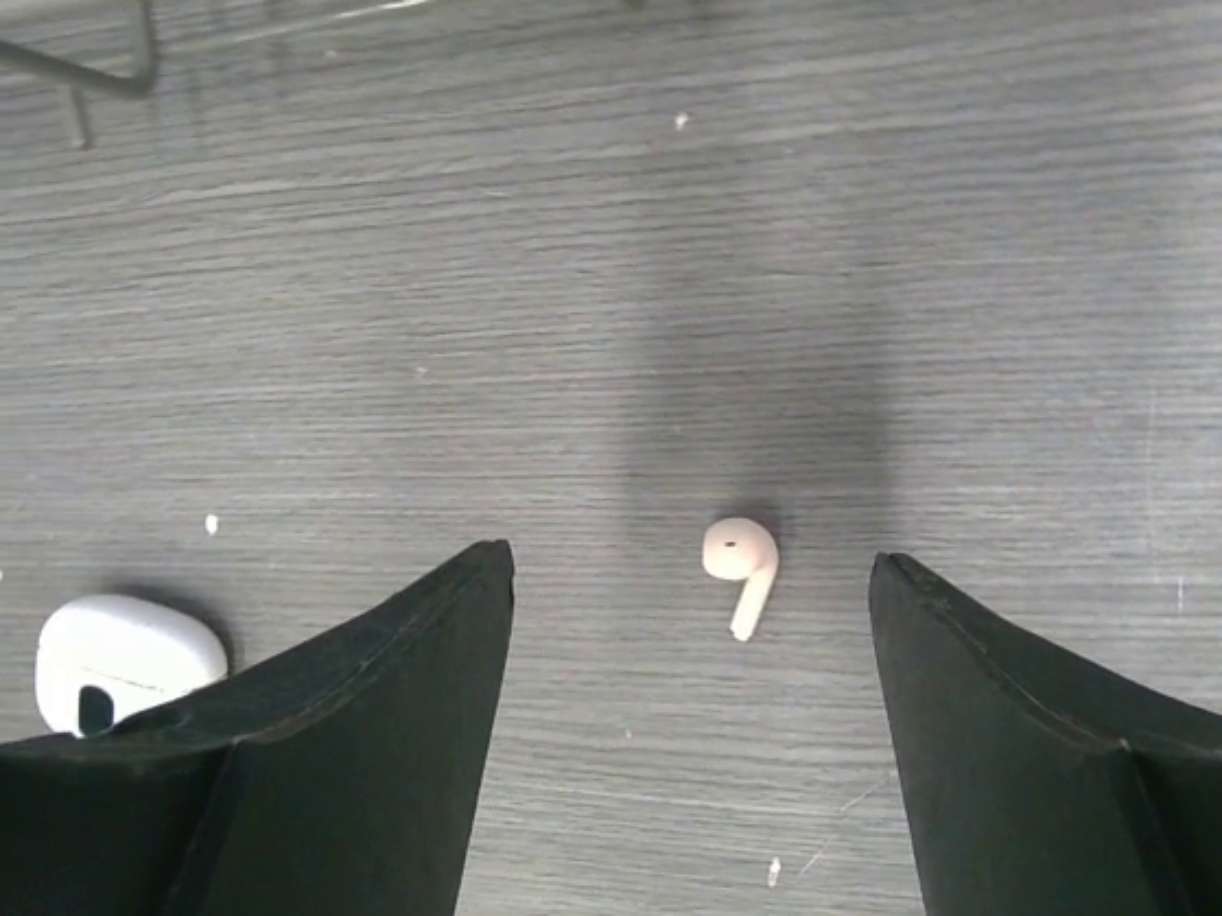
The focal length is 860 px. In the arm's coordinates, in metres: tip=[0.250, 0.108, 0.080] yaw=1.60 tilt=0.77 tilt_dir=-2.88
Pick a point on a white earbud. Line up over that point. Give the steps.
White earbud: pixel (739, 547)
Where the gripper would land: (744, 511)
Offset right in the picture ≈ 0.001 m
Offset up in the picture ≈ -0.008 m
Picture right, in the arm's axes = (cos(yaw), sin(yaw)) = (cos(1.60), sin(1.60)) = (-0.029, 1.000)
Picture up, in the arm's axes = (-sin(yaw), cos(yaw)) = (-1.000, -0.029)
Move = offset right × picture right + offset up × picture up = 0.001 × (-0.029, 1.000) + (-0.008) × (-1.000, -0.029) = (0.008, 0.001) m
New position = tip + move = (0.250, 0.108) + (0.008, 0.001) = (0.258, 0.109) m
Length of the move = √(0.008² + 0.001²) = 0.008 m
Lined up before moving (within 0.02 m)? 0.008 < 0.02, so yes
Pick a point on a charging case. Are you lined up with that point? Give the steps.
Charging case: pixel (119, 656)
Where the gripper would land: (744, 511)
Offset right in the picture ≈ -0.168 m
Offset up in the picture ≈ -0.046 m
Picture right, in the arm's axes = (cos(yaw), sin(yaw)) = (cos(1.60), sin(1.60)) = (-0.029, 1.000)
Picture up, in the arm's axes = (-sin(yaw), cos(yaw)) = (-1.000, -0.029)
Move = offset right × picture right + offset up × picture up = -0.168 × (-0.029, 1.000) + (-0.046) × (-1.000, -0.029) = (0.051, -0.167) m
New position = tip + move = (0.250, 0.108) + (0.051, -0.167) = (0.301, -0.059) m
Length of the move = √(0.051² + (-0.167)²) = 0.175 m
Lined up (within 0.02 m)? 0.175 ≥ 0.02, so no
